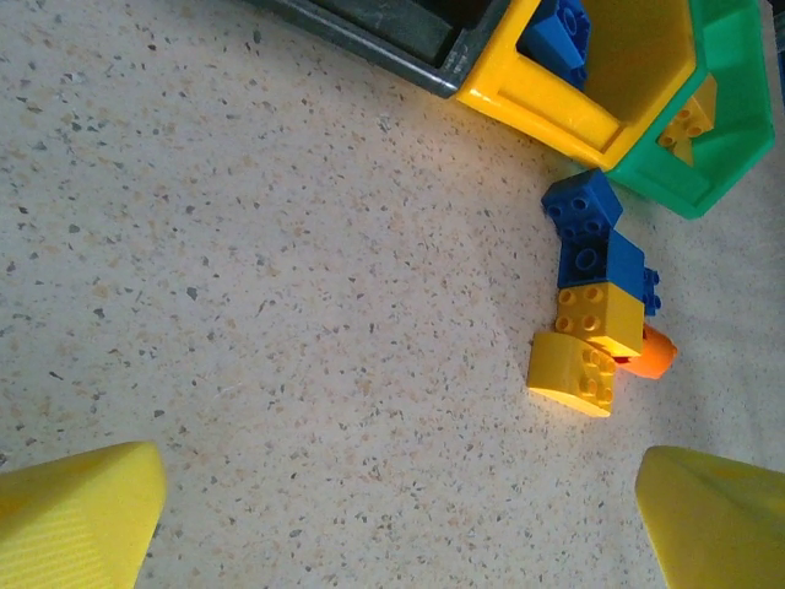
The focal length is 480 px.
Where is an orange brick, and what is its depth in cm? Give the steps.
Location: (655, 356)
Opposite edges: (634, 373), (665, 337)
Size in pixels = sqrt((665 - 634)^2 + (373 - 337)^2) = 48 px
Real size ≈ 2.9 cm
Depth = focal length * real size / size in pixels = 480 * 2.9 / 48 = 29.0 cm
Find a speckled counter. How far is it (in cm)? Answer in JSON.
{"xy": [270, 307], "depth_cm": 17.6}
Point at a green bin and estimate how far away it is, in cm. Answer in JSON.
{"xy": [724, 135], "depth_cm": 33.0}
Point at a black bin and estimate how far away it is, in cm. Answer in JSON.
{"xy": [368, 31], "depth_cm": 17.9}
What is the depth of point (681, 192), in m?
0.318
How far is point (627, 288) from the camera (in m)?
0.268
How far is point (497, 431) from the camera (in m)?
0.237
